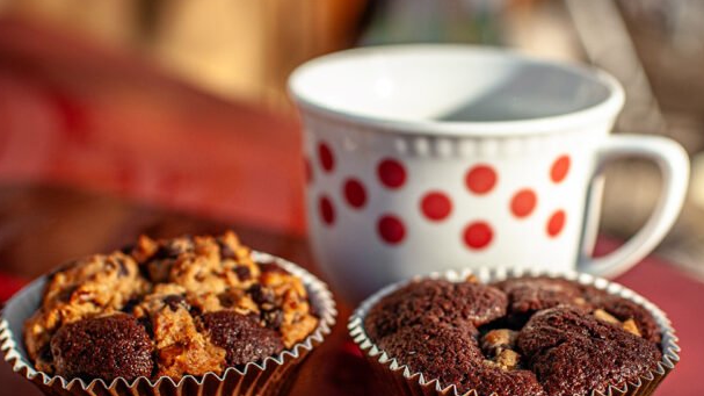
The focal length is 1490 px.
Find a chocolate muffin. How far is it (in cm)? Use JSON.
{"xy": [517, 335], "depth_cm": 34.6}
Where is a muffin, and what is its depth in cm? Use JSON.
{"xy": [167, 346], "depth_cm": 33.8}
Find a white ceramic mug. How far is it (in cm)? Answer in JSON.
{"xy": [466, 164], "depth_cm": 36.8}
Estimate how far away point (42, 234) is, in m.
0.471
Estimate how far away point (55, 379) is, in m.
0.330
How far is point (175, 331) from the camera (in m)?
0.341
